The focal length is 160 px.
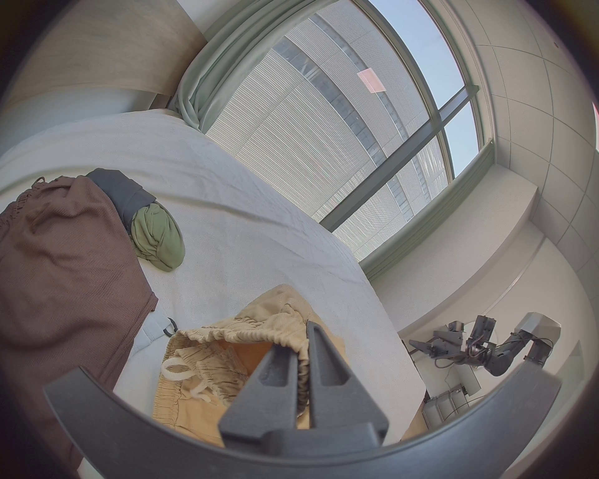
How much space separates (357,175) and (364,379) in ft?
4.886

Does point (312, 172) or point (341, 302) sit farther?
point (312, 172)

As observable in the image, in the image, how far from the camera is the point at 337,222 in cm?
153.2

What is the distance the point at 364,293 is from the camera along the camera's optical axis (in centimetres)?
98.3

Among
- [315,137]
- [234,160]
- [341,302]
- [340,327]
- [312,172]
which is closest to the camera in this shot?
[340,327]

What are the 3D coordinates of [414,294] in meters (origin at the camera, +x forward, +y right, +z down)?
(1.628, 1.395, 0.662)

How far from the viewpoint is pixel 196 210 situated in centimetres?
38.1

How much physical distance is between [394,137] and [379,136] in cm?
18.4

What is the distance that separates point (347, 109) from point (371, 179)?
0.660 meters

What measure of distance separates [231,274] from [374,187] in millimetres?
1444

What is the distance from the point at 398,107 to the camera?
1041 millimetres

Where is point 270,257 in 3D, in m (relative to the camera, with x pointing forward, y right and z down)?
(0.505, -0.086, 0.055)

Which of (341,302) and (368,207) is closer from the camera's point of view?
(341,302)

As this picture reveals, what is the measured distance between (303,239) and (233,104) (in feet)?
3.349

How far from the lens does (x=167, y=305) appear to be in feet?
0.656

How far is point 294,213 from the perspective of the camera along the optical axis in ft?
3.519

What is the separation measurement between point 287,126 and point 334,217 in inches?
35.85

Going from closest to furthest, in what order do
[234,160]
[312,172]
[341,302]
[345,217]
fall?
[341,302]
[234,160]
[312,172]
[345,217]

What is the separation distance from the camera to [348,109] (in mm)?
1021

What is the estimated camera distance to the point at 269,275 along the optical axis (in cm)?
44.2

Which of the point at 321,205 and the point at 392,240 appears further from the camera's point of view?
the point at 392,240

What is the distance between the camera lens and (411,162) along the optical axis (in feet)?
4.362

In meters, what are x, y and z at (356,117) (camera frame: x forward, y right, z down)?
(1.072, 0.472, -0.987)
